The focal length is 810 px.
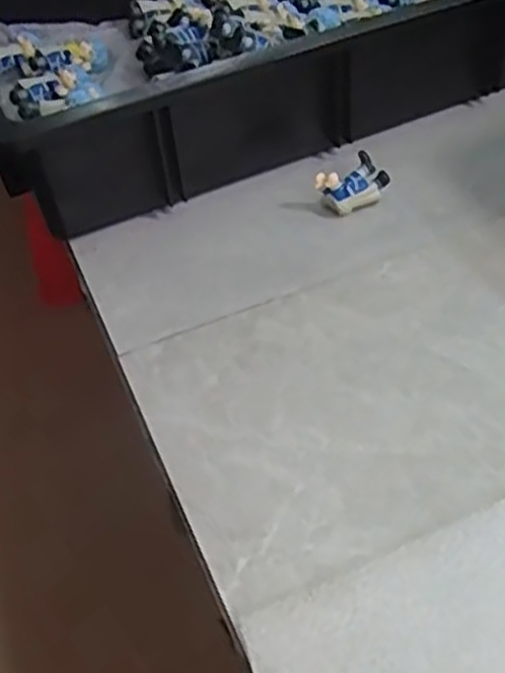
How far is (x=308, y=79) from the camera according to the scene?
517 mm

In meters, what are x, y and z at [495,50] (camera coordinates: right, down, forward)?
(0.174, -0.205, 0.564)

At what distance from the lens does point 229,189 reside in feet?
1.82

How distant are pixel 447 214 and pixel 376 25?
13.1 centimetres

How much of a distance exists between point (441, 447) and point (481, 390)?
0.04 m

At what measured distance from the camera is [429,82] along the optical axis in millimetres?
568

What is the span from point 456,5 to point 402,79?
0.196 ft

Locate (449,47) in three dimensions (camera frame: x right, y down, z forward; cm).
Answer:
(13.7, -20.1, 54.8)

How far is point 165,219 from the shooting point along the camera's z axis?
53.2 centimetres

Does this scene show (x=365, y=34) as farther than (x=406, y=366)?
Yes

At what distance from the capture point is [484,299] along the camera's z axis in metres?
0.45

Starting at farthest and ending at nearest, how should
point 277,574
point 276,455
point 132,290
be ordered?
1. point 132,290
2. point 276,455
3. point 277,574

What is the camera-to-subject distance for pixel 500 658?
0.999 feet

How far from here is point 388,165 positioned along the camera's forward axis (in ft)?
1.79

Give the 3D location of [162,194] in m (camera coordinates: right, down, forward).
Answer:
(-0.059, -0.094, 0.527)

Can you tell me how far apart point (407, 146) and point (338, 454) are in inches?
10.78

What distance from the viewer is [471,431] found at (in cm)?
38.7

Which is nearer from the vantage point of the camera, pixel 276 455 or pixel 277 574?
pixel 277 574

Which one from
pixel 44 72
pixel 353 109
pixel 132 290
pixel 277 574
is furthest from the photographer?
pixel 44 72

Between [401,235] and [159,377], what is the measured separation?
0.585 feet

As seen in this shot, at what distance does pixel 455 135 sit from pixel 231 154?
16.8cm

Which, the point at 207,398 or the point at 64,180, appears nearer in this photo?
the point at 207,398

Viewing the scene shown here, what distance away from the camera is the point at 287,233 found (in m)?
0.51
